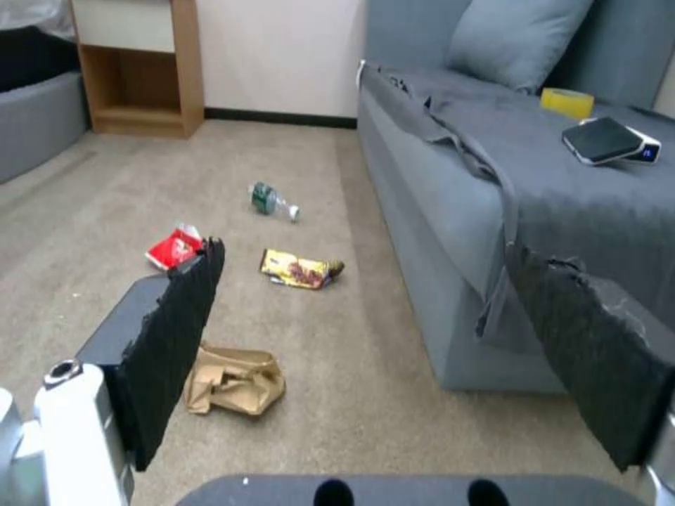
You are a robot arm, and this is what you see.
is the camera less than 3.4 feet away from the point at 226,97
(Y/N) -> N
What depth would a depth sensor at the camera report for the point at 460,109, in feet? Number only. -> 2.4
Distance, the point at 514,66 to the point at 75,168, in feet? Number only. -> 5.0
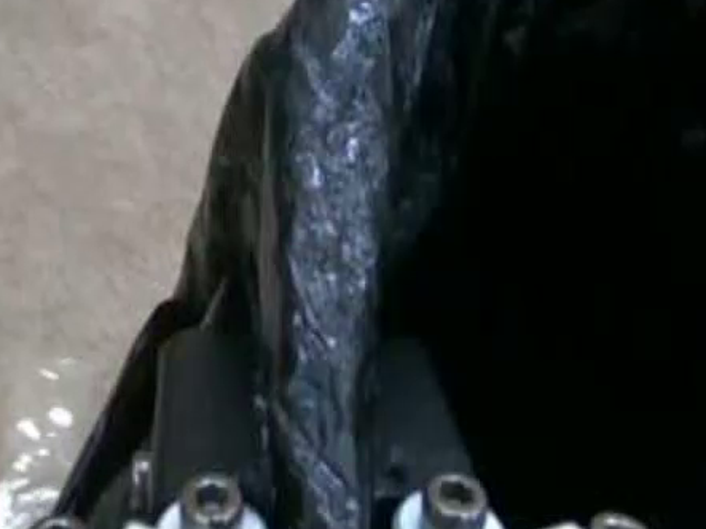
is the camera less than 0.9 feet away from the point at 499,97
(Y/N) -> Y
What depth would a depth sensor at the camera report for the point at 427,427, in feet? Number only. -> 0.4
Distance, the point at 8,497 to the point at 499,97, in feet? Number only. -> 1.0
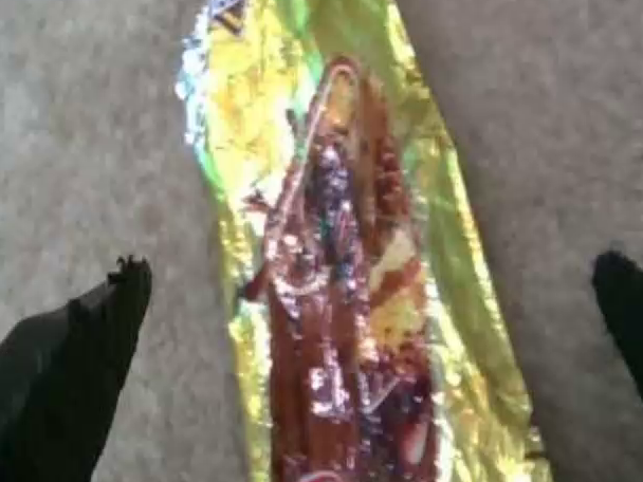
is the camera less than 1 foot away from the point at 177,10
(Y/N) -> Y
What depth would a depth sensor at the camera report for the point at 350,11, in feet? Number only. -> 0.4
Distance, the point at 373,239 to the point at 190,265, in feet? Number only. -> 0.2
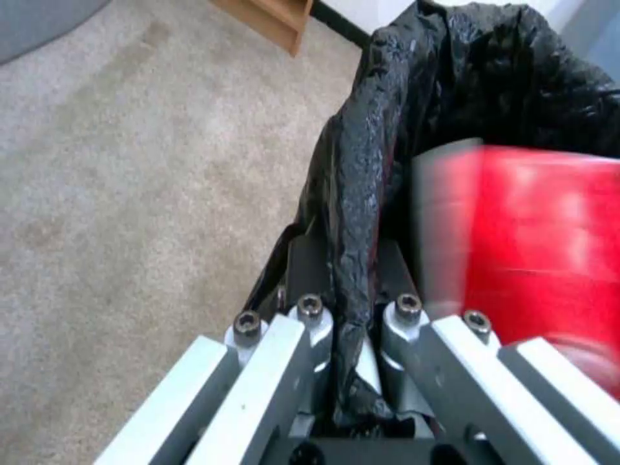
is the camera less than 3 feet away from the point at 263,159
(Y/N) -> Y
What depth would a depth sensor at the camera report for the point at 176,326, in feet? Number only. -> 1.3
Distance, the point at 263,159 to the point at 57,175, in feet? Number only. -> 1.1
